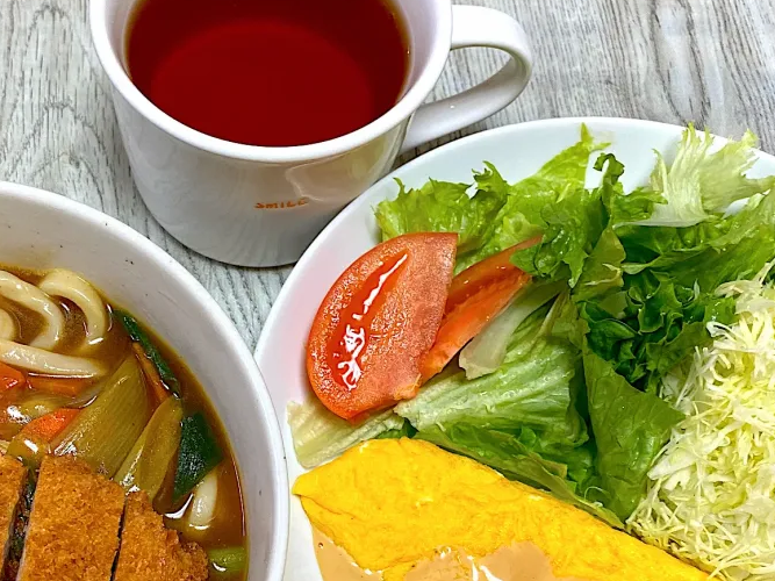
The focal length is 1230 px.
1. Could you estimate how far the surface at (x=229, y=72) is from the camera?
Around 0.368 m.
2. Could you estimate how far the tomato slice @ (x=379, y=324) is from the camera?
Around 0.377 m.
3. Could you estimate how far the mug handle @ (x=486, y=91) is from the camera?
Around 0.377 m.
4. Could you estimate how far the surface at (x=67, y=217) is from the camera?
Around 0.312 m.
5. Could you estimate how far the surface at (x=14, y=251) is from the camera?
Around 0.332 m.
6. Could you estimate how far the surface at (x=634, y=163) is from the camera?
Around 0.400 m.
